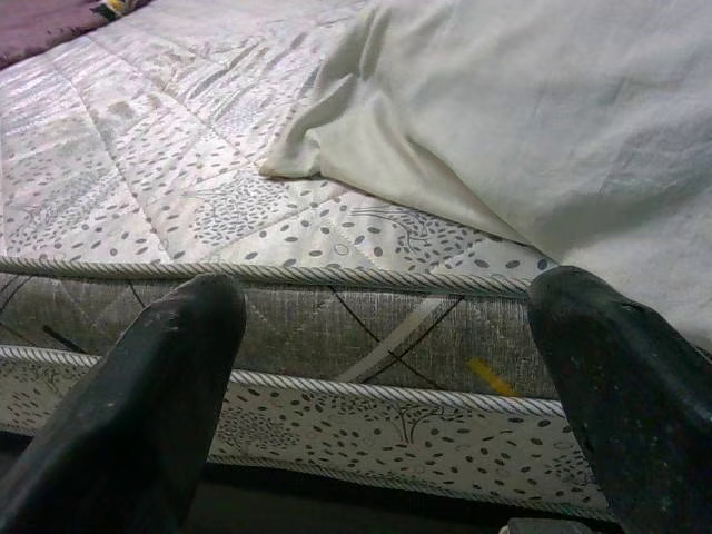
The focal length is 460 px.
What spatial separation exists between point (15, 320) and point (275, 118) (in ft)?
0.939

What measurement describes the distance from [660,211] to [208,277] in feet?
0.657

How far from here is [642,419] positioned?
63 mm

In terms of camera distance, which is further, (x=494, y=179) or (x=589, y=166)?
(x=494, y=179)

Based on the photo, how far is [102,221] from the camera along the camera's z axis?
0.346 metres

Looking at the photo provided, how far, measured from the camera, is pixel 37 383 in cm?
35.9

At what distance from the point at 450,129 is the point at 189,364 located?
237 millimetres

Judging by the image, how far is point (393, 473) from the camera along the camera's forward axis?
35.6cm

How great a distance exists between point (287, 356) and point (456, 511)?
216mm

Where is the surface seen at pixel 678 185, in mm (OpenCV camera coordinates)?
(137, -37, 194)

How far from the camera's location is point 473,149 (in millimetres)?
258

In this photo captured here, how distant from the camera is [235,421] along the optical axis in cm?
34.1

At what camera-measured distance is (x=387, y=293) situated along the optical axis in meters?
0.260

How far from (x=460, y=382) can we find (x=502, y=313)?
51 mm

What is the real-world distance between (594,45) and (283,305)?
0.213m

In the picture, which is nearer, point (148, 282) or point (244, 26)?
point (148, 282)

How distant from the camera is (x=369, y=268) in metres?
0.269

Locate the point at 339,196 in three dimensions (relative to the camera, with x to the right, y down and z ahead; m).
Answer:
(-0.016, -0.053, 0.329)

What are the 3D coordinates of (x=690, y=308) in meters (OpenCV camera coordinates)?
(0.142, 0.017, 0.194)

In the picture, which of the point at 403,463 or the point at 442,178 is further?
the point at 403,463

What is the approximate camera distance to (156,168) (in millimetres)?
405

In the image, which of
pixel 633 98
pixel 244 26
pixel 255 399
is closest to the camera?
pixel 633 98

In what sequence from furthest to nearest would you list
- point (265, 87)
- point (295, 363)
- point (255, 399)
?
point (265, 87) > point (255, 399) > point (295, 363)
